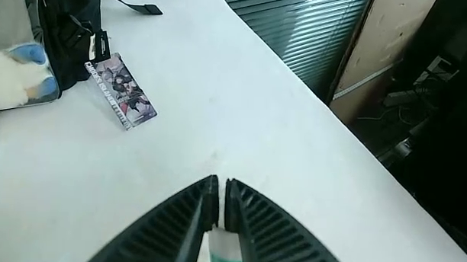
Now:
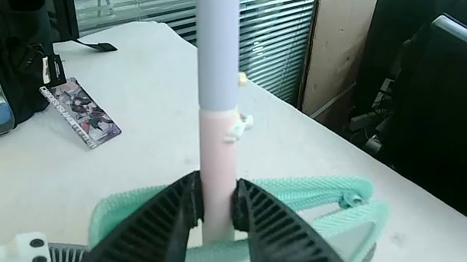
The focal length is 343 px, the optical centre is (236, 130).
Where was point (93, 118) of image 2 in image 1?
[132, 98]
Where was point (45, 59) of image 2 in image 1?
[92, 36]
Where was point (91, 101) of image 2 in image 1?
[131, 80]
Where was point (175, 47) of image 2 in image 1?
[221, 16]
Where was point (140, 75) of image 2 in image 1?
[182, 48]
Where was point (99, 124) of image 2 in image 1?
[137, 105]
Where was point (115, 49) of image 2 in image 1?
[161, 13]
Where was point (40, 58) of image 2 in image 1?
[87, 35]
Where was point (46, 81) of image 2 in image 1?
[91, 57]
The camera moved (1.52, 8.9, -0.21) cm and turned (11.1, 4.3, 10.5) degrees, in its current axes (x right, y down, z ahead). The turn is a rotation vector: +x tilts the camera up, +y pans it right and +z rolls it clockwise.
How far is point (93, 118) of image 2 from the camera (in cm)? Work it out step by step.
Same point in image 1: (132, 98)
Lens distortion: small
Without the rotation = (132, 98) rotated by (-11.1, -4.3, -10.5) degrees = (104, 187)
Shift in y = 187 - 118 = 69 px
Pixels from centre = 187 - 130 = 57 px
Depth = (focal length * move down - pixels from centre * move ahead) / shift = (343 * 8.9 - 57 * (-0.21)) / 69 = (3052.7 - (-11.97)) / 69 = 3064.67 / 69 = 44.4 cm
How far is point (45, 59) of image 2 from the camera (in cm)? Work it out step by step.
Same point in image 1: (92, 36)
Lens distortion: small
Without the rotation = (92, 36) rotated by (-11.1, -4.3, -10.5) degrees = (56, 132)
Shift in y = 132 - 59 = 73 px
Pixels from centre = 132 - 130 = 2 px
Depth = (focal length * move down - pixels from centre * move ahead) / shift = (343 * 8.9 - 2 * (-0.21)) / 73 = (3052.7 - (-0.42)) / 73 = 3053.12 / 73 = 41.8 cm
